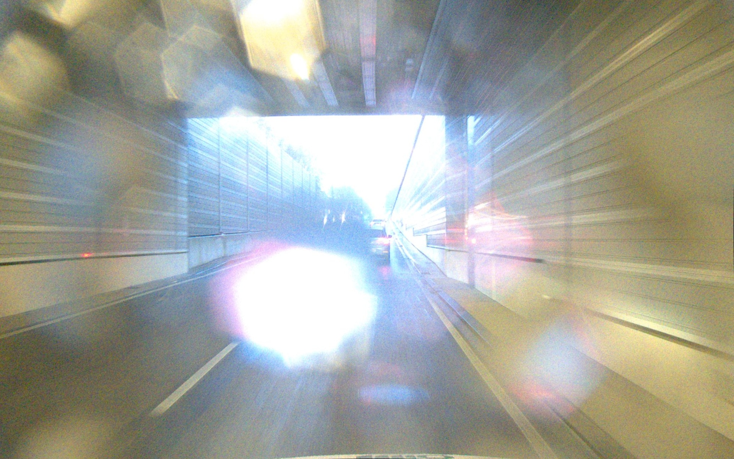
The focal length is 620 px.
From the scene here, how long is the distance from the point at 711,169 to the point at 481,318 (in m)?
6.19

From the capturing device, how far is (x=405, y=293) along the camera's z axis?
47.6ft

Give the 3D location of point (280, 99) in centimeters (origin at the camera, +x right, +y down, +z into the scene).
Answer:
(-272, -352, 1806)

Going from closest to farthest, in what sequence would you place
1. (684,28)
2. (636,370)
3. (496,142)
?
(684,28) → (636,370) → (496,142)

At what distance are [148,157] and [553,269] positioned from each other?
11.2 meters

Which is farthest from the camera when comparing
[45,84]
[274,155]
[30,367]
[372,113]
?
[274,155]

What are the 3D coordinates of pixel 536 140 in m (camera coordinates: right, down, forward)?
(2.60, -1.29, 9.79)

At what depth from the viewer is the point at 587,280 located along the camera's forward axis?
7.46 meters

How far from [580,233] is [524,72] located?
12.4 feet

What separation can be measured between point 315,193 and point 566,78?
50.5 meters

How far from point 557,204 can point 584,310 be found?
163cm

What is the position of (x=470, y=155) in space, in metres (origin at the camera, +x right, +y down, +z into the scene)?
(2.62, -1.80, 16.58)

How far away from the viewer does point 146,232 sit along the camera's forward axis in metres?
15.8

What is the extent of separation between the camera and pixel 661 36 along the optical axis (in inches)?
216

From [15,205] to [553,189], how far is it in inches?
334

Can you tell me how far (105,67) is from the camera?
1354 centimetres

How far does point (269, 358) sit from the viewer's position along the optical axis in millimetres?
7268

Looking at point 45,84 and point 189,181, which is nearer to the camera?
point 45,84

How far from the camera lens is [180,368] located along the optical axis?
21.7 feet

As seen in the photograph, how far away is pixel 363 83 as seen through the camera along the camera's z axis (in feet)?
50.9

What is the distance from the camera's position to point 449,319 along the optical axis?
1059 centimetres

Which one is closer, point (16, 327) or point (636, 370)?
point (636, 370)

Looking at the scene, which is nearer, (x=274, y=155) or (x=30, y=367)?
(x=30, y=367)
